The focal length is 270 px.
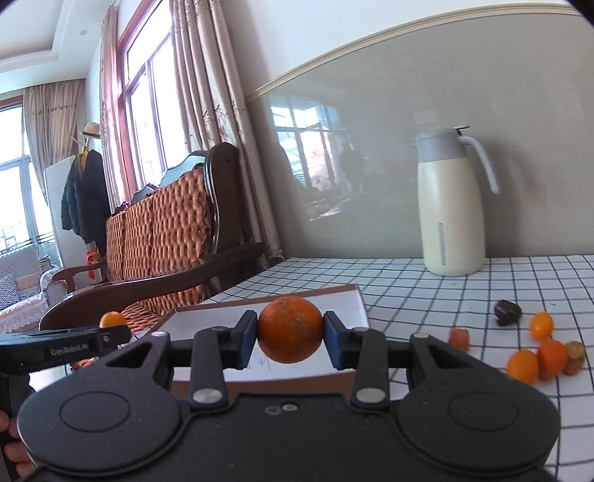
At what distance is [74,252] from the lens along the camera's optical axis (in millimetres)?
2264

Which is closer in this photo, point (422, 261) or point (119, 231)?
point (422, 261)

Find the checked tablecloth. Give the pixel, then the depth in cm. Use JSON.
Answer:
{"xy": [446, 289], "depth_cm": 42.0}

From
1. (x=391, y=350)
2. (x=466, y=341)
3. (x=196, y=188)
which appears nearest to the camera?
(x=391, y=350)

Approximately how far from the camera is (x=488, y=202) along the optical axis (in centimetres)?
48.2

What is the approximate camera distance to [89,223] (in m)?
1.897

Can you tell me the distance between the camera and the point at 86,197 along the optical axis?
1868 mm

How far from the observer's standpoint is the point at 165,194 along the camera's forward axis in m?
1.011

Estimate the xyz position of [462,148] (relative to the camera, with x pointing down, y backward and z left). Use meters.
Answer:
(-0.187, -0.406, -0.312)

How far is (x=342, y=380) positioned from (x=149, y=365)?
20.3cm

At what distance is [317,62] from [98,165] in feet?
7.160

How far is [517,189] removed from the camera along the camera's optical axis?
16.82 inches

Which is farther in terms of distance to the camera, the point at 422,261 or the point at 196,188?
the point at 196,188

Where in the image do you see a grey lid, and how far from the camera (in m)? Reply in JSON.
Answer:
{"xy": [440, 146], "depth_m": 0.413}

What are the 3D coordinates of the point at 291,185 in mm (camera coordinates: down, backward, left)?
(-202, -830, -5)

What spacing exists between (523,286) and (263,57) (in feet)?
3.157

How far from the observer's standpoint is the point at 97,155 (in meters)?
1.924

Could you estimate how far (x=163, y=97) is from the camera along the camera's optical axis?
4.513 feet

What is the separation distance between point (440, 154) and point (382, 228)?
284mm
